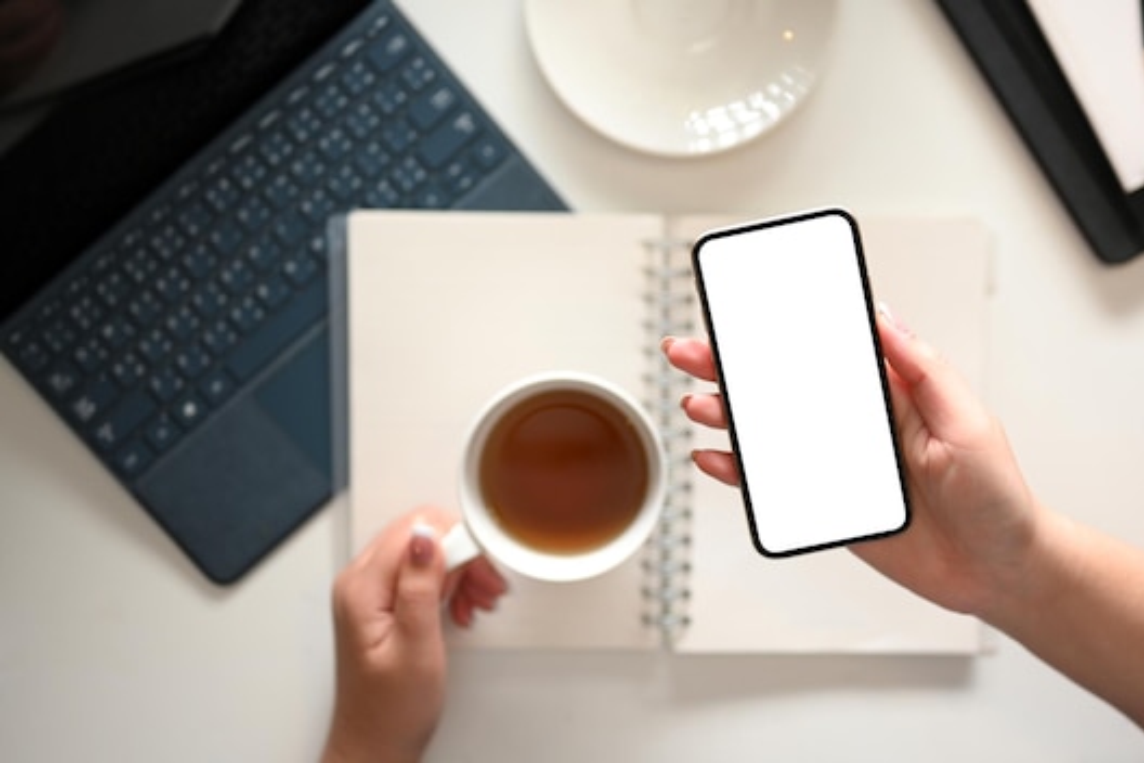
viewer distance to the white ceramic teacup at (557,475) (cm) = 91.0
the open spiral notebook at (616,328) distance from the keyboard key at (278,332) (cm) = 16.6
the keyboard key at (278,332) depth from viewpoint (cm) = 93.5
